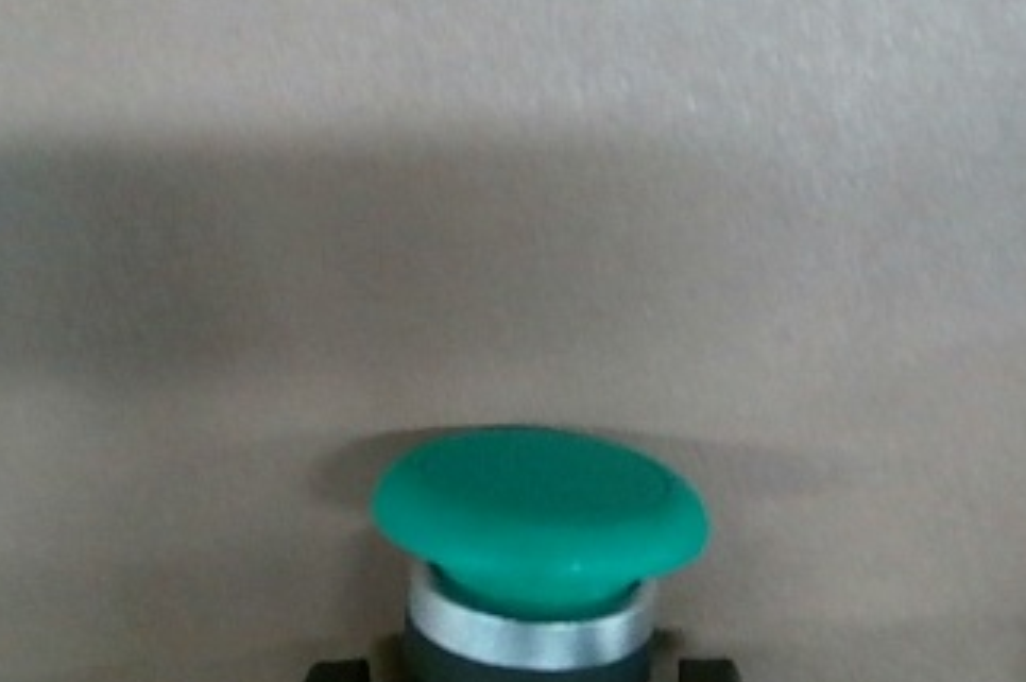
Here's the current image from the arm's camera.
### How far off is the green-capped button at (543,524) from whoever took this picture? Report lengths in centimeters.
14.0 centimeters

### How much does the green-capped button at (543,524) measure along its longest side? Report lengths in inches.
1.5 inches

